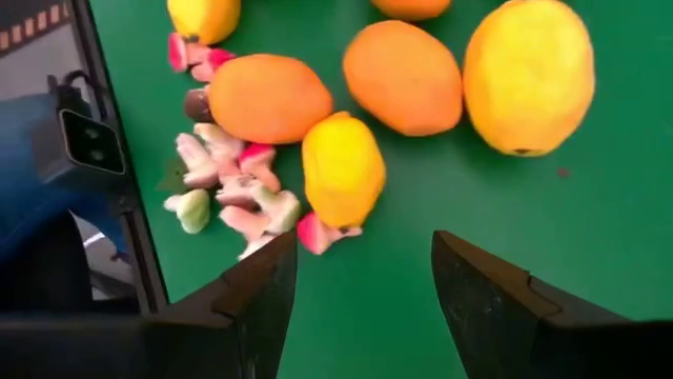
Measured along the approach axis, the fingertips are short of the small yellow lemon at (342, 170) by 4 inches.
